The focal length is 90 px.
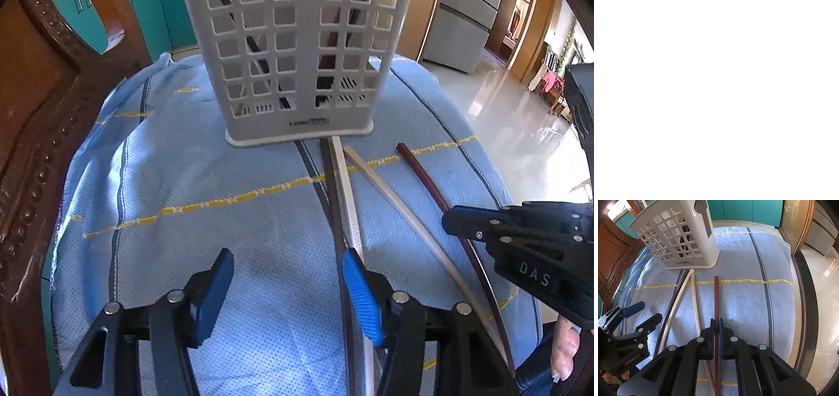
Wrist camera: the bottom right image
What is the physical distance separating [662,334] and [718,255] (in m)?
0.190

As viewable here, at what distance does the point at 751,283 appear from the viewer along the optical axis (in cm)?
14.2

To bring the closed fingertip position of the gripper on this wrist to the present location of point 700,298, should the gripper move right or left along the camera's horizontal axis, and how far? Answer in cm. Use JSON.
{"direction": "left", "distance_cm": 2.8}

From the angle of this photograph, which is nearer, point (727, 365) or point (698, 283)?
point (727, 365)

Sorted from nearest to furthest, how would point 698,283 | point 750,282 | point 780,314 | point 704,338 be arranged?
point 704,338, point 780,314, point 750,282, point 698,283

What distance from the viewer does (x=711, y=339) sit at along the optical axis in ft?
0.279

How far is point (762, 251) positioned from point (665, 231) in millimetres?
188

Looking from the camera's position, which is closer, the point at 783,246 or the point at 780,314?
the point at 780,314

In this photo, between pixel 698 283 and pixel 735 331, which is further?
pixel 698 283

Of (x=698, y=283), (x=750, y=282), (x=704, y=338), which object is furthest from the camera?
(x=698, y=283)

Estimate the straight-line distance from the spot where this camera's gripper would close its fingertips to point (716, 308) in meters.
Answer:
0.022

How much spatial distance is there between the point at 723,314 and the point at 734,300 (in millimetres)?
27

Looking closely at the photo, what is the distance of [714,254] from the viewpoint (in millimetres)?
170

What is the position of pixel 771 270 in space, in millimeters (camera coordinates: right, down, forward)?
(98, -49, 142)

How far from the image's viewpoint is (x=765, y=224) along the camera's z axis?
3.049 ft

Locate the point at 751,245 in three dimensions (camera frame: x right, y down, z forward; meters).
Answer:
(0.078, -0.119, 0.176)

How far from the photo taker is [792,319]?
10.4 cm

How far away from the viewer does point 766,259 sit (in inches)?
6.03

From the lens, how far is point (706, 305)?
144 millimetres

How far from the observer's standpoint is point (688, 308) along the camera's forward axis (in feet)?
0.483

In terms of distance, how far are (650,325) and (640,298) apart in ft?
0.440

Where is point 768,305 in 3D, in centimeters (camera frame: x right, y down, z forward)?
(7.4, 1.1, 12.1)

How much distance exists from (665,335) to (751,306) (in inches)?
5.88

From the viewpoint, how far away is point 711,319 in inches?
4.88

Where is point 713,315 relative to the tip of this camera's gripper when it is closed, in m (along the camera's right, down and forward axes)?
(-0.007, -0.011, 0.006)

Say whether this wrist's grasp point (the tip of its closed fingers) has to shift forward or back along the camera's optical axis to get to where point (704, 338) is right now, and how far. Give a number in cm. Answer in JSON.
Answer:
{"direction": "back", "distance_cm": 4.6}

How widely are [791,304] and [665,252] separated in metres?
0.245
